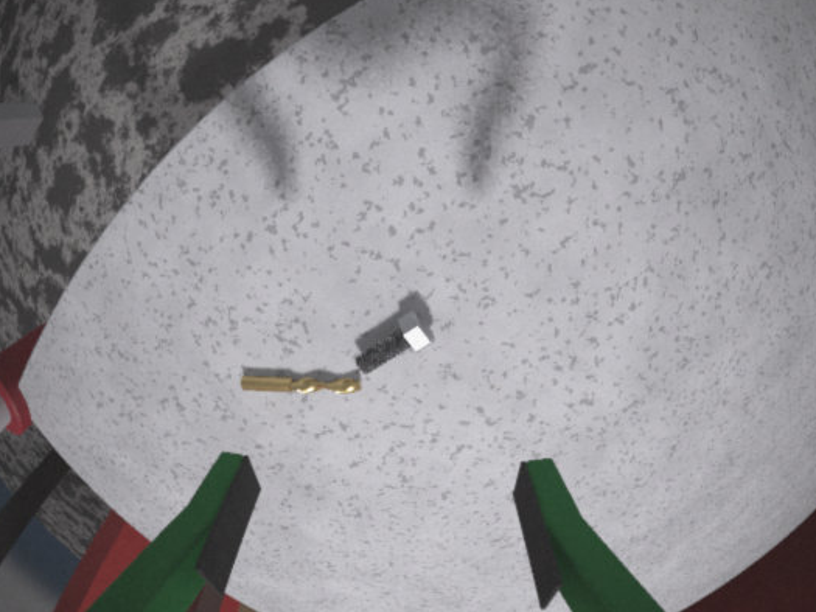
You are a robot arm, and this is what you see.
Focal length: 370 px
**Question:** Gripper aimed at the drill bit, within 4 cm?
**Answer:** No

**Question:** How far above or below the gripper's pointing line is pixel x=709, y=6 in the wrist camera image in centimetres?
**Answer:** 20.9 cm up

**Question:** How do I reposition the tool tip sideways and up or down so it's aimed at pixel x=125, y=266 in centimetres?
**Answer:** 17.6 cm left, then 3.8 cm up

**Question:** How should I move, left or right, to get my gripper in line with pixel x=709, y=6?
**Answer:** Right

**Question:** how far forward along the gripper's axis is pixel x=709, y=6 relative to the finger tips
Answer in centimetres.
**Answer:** Around 12.0 cm

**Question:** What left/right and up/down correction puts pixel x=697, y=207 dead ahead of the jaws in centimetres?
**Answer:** 18.4 cm right, then 7.0 cm up

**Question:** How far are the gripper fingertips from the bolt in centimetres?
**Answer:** Around 10.0 cm

